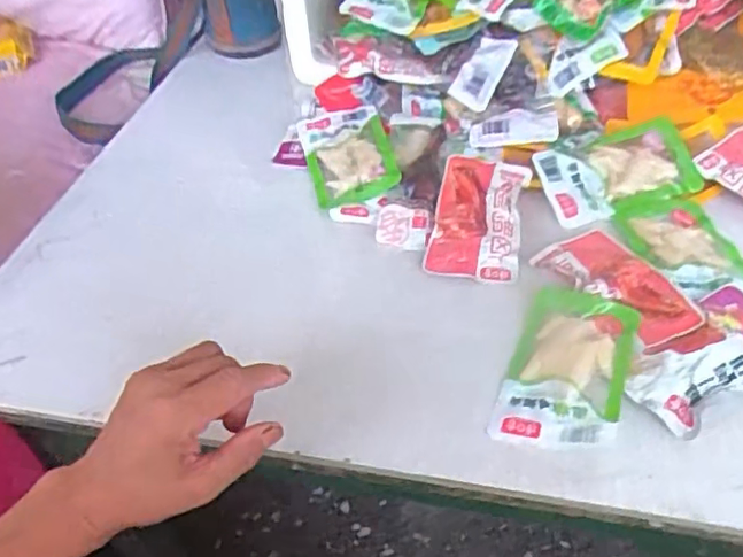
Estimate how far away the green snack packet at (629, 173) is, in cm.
60.7
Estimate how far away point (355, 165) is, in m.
0.643
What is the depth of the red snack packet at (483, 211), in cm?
59.0
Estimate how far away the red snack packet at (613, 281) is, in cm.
52.5
